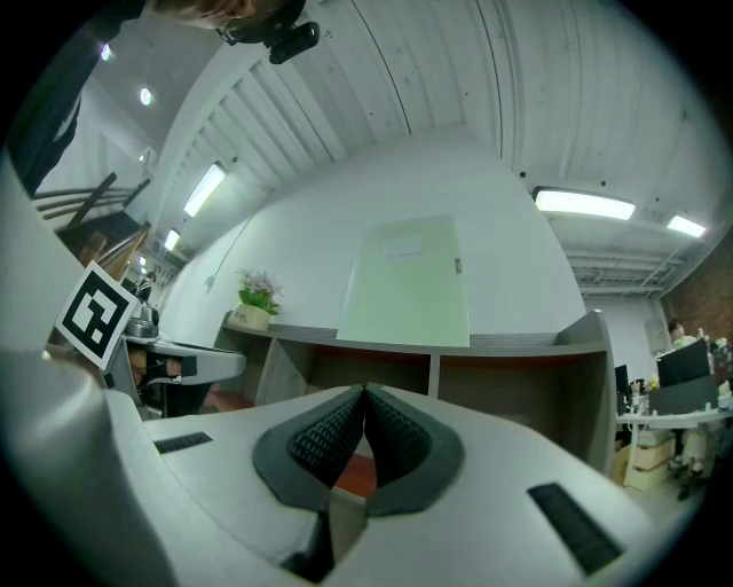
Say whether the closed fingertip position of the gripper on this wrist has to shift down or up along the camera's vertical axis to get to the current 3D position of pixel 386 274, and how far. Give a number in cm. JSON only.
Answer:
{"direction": "up", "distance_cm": 9.3}

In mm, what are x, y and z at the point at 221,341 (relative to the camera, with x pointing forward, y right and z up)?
(460, -480, -158)

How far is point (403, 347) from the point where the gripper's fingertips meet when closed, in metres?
0.14

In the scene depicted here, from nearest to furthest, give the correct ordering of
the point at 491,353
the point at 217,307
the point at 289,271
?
the point at 491,353, the point at 289,271, the point at 217,307

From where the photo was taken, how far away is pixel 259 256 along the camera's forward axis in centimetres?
89.9

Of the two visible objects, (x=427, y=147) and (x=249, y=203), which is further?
(x=249, y=203)

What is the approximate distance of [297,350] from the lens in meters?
0.38

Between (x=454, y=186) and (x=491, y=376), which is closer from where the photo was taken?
(x=491, y=376)

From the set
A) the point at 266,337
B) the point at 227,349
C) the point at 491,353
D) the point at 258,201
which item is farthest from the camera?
the point at 258,201

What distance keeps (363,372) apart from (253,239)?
4.179 ft

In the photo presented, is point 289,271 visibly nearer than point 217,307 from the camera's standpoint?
Yes

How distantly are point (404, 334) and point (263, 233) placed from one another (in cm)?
121.7

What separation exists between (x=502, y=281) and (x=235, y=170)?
2.63 metres

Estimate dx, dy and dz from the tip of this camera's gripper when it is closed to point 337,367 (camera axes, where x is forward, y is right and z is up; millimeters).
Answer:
(283, -65, -124)

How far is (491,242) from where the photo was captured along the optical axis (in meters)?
0.40

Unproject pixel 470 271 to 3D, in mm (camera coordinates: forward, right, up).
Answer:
(380, 247, 53)

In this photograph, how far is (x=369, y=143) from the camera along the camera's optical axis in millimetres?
1284

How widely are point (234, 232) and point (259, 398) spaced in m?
2.05

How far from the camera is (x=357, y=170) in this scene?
39.75 inches

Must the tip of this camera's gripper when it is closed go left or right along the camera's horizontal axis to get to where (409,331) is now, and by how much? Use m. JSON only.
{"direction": "right", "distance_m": 0.080}

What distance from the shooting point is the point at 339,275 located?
1.765 feet

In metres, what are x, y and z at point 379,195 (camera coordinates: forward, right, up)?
(0.719, 0.055, 0.440)

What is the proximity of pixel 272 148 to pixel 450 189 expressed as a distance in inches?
72.68

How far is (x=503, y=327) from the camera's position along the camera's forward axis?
0.947 ft

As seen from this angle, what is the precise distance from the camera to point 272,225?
1087 mm

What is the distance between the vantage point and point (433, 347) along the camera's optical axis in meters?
0.21

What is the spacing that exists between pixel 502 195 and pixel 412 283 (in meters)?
0.52
